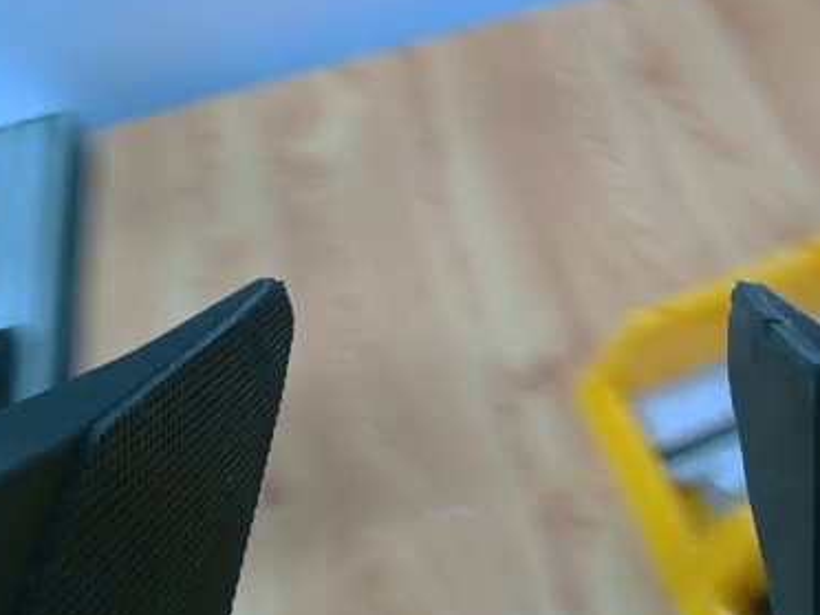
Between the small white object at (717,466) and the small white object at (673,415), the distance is 0.037 m.
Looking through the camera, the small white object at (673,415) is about 0.519 m away.
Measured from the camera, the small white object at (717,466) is 0.496 m away.
